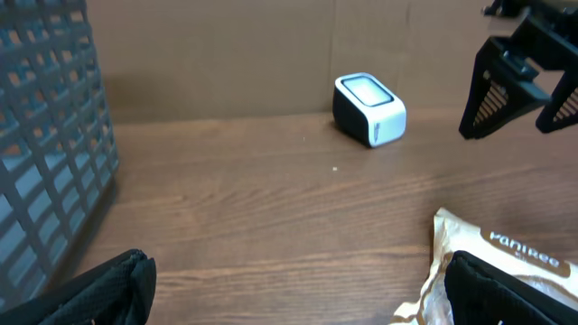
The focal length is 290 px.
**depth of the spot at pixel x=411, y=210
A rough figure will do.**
Its depth is about 36 centimeters.

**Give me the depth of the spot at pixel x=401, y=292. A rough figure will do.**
About 26 centimeters.

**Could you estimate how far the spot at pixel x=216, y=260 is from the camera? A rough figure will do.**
30 centimeters from the camera.

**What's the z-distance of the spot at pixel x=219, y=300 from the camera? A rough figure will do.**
Close to 26 centimeters.

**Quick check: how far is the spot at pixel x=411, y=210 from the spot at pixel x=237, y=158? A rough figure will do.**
roughly 26 centimeters

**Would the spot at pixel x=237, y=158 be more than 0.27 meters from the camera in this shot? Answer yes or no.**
yes

